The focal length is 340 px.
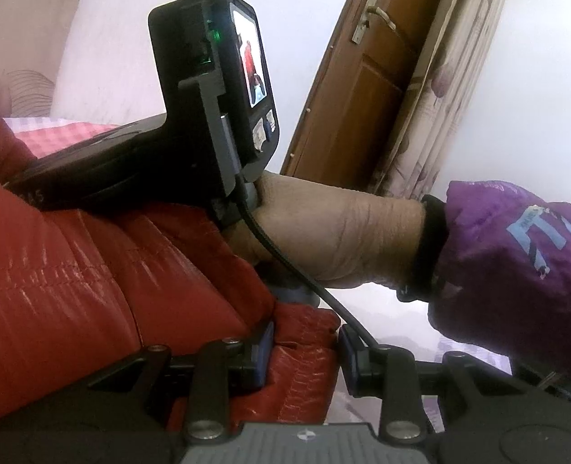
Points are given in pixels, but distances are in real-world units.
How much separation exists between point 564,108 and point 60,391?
64.61 inches

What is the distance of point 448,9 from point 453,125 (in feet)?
1.587

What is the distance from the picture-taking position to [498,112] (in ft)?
3.840

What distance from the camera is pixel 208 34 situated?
0.377 feet

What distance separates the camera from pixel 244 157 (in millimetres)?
146

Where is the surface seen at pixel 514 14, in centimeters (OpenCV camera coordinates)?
(100.7, -101.9, 102.3)

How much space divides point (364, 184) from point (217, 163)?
1238 millimetres

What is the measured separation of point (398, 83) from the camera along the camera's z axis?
112.1 cm

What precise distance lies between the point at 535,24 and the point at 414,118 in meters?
0.856

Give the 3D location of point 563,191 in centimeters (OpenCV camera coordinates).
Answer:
(116.2, -19.5, 105.9)

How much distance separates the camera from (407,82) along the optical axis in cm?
115.0

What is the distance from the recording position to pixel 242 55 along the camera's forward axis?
13.0 centimetres

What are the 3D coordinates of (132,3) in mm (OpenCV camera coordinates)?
(-243, -359, 398)

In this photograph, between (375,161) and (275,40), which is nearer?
(275,40)

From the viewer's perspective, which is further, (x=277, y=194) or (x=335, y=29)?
(x=335, y=29)

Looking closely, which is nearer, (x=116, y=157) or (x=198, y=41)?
(x=198, y=41)

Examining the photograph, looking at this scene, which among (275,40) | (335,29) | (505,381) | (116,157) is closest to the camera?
(505,381)

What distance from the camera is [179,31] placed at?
11.4 cm

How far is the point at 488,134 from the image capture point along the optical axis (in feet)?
3.985

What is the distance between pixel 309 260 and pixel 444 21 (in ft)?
3.892

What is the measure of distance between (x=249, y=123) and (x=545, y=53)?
160.4 centimetres

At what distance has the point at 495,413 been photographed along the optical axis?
55 millimetres

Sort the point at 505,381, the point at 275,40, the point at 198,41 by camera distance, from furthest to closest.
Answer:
the point at 275,40 → the point at 198,41 → the point at 505,381
